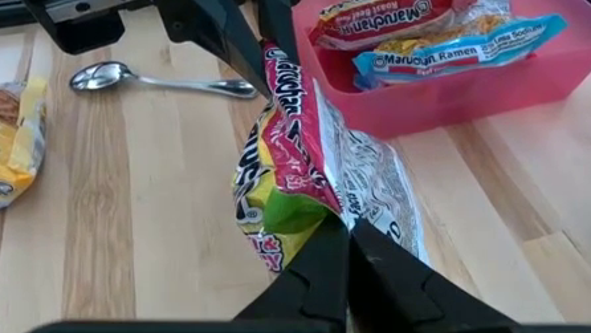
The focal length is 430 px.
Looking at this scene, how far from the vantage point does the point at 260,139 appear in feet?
0.412

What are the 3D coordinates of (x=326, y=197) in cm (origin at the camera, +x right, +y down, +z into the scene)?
(0.7, 0.7, 10.3)

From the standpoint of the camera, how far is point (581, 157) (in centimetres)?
34.9

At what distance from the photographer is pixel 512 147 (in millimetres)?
356

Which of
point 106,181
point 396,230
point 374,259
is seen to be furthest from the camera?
point 106,181

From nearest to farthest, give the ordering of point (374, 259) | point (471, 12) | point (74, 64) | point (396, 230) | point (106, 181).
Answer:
point (374, 259) → point (396, 230) → point (106, 181) → point (471, 12) → point (74, 64)

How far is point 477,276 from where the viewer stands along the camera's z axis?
0.949ft

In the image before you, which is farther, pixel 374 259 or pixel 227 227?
pixel 227 227

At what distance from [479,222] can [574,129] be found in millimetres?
141

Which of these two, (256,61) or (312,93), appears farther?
(256,61)

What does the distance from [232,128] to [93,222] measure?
5.17 inches

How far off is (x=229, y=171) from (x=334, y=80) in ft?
0.373

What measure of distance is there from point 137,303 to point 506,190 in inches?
11.02

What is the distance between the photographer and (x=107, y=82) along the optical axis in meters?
0.399

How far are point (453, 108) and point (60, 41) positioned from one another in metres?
0.281

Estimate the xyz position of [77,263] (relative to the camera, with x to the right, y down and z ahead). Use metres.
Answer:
(-0.150, 0.066, 0.300)

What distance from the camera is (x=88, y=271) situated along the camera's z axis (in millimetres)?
297

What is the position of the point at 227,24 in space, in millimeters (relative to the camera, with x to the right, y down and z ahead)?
(-30, -62, 189)

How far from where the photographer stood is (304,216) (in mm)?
111

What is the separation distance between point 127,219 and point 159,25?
0.789ft

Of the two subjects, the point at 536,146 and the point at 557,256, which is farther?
the point at 536,146

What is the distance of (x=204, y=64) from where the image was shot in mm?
426

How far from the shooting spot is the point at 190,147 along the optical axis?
0.362 m
